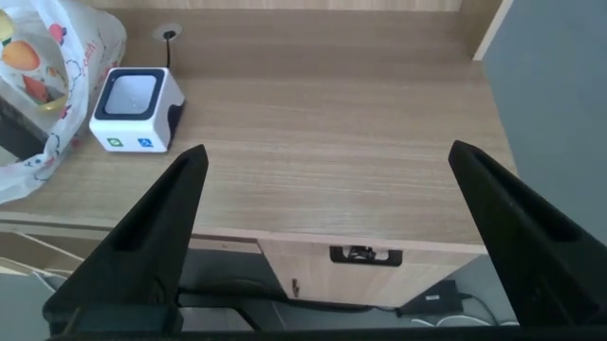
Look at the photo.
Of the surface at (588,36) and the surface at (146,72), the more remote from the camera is the surface at (588,36).
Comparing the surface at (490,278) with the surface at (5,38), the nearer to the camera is the surface at (5,38).
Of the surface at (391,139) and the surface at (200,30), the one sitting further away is the surface at (200,30).
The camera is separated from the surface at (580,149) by 124.8 cm.
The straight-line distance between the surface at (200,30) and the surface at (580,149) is 148.8 cm.
